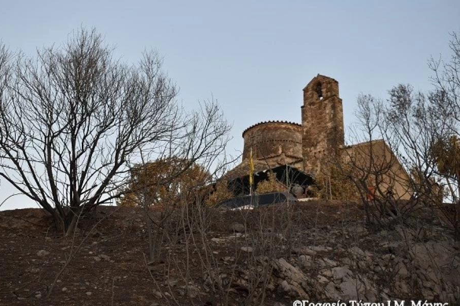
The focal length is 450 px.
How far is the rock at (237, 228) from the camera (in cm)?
832.8
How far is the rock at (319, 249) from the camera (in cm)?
717.2
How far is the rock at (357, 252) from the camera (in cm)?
677.7
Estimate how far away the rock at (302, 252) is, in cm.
682.8
